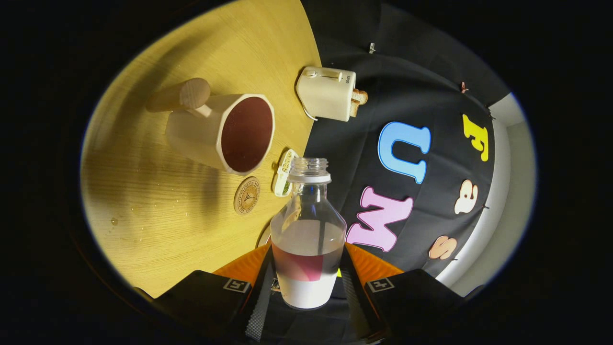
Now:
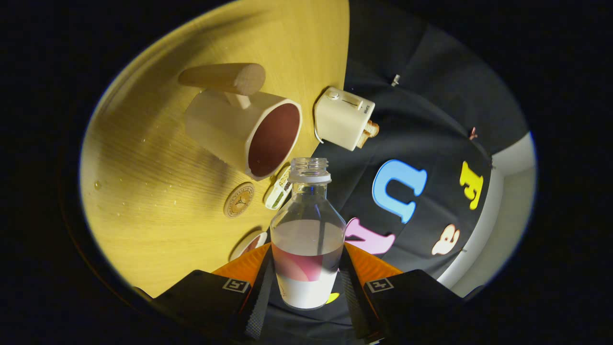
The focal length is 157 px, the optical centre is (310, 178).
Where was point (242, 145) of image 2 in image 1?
[214, 150]
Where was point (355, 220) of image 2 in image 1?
[369, 189]
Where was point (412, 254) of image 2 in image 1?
[434, 215]
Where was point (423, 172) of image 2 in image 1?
[425, 130]
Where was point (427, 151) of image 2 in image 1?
[423, 109]
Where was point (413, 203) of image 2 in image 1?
[423, 162]
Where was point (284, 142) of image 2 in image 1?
[260, 134]
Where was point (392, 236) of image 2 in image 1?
[410, 200]
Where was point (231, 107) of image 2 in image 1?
[196, 118]
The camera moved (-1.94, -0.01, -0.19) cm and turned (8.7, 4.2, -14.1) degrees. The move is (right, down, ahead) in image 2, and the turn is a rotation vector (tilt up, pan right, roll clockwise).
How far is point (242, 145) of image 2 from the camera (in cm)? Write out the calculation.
In image 1: (214, 150)
Lens distortion: too large to triangulate
Depth ≈ 8.0 cm
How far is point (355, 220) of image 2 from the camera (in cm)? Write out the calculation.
In image 1: (369, 189)
Lens distortion: too large to triangulate
Depth ≈ 67.5 cm
